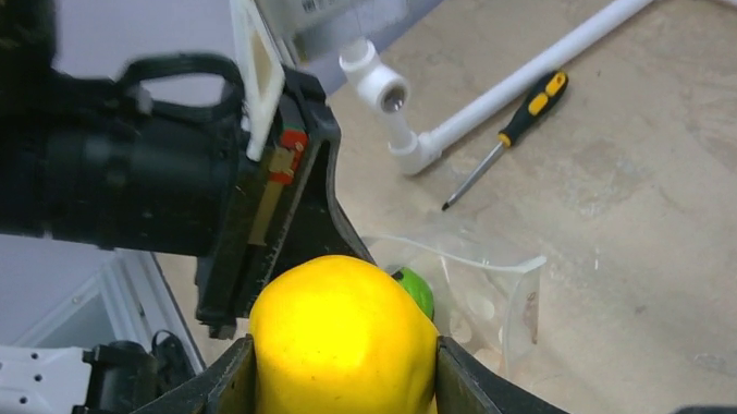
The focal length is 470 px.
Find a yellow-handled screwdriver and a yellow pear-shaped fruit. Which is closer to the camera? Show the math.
Yellow-handled screwdriver: at (549, 88), depth: about 50.0 cm
Yellow pear-shaped fruit: at (341, 328), depth: about 11.9 cm
Comparison: 11.9 < 50.0
Closer to the camera: yellow pear-shaped fruit
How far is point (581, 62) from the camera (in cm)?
53.2
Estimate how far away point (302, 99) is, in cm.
17.2
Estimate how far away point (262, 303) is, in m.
0.132
